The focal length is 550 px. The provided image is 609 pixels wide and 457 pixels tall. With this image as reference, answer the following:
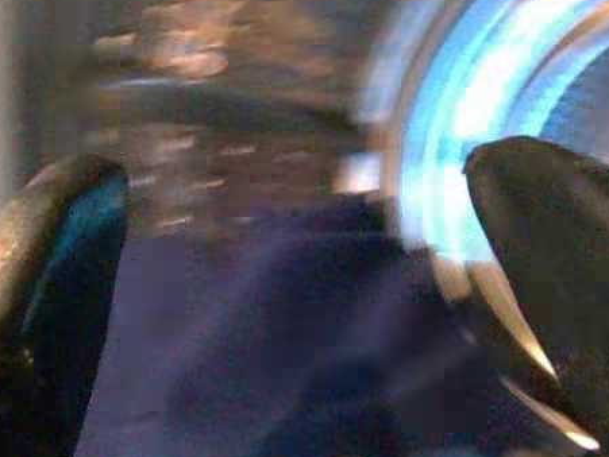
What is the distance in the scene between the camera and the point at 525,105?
19.97 inches

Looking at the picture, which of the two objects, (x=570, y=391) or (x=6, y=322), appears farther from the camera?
(x=570, y=391)

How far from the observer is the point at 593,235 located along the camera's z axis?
7.1cm

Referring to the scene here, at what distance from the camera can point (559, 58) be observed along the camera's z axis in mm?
491

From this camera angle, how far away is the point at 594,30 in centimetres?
47.4

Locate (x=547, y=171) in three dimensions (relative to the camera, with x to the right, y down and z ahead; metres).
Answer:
(0.035, -0.008, 0.081)

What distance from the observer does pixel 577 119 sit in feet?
1.64

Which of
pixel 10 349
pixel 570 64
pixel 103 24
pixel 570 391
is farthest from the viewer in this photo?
pixel 570 64

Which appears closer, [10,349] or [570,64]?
[10,349]

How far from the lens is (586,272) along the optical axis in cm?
7.2

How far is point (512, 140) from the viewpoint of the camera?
0.308 feet

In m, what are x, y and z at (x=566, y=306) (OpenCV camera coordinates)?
(0.035, 0.010, 0.077)

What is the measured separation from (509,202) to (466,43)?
0.45 m

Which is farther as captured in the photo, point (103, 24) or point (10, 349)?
point (103, 24)

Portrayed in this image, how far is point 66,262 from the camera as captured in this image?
0.07 meters

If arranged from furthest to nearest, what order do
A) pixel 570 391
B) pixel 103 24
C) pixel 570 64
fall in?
pixel 570 64, pixel 103 24, pixel 570 391

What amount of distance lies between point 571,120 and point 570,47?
0.213 feet

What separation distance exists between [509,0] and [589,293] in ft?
1.55

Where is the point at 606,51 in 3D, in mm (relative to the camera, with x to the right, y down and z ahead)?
(264, -155, 479)

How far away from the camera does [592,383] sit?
2.86 inches

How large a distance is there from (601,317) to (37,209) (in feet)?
0.23

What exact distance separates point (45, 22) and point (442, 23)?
1.133ft
